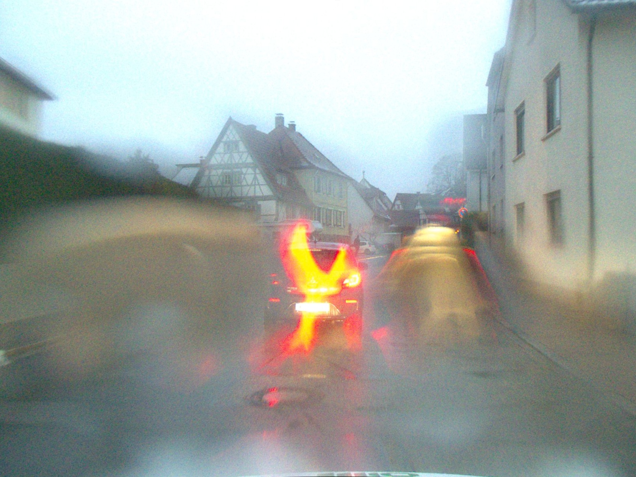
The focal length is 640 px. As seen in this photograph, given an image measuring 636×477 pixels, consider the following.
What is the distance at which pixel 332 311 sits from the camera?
9563 mm

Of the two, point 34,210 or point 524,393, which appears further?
point 34,210

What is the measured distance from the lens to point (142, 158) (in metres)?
21.2

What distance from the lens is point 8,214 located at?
35.9 feet

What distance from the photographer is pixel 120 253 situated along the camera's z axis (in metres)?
15.4

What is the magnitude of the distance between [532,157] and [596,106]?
14.4 ft

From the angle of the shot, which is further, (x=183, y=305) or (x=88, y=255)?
(x=183, y=305)

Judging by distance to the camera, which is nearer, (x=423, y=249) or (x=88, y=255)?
(x=88, y=255)

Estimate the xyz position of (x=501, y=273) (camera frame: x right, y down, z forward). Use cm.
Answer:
(712, 129, 2474)

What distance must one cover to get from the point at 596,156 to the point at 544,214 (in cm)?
329

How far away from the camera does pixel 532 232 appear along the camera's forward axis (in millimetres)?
17437

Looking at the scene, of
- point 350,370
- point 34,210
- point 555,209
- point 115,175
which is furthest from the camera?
point 555,209

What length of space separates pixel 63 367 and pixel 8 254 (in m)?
4.01

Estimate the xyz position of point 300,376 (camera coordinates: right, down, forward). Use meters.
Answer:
(-0.26, 1.93, 9.44)

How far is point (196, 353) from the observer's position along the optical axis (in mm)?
8612

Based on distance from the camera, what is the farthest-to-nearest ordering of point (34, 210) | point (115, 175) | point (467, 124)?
1. point (467, 124)
2. point (115, 175)
3. point (34, 210)

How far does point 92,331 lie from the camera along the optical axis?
10.7 metres

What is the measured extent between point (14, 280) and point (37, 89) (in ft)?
97.4

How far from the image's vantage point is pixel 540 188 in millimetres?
16236

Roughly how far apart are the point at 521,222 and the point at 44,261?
13644 millimetres

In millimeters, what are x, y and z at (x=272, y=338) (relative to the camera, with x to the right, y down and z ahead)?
(-674, 1426, 9632)

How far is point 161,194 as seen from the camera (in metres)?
18.0

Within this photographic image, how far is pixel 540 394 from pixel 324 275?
3.98 metres
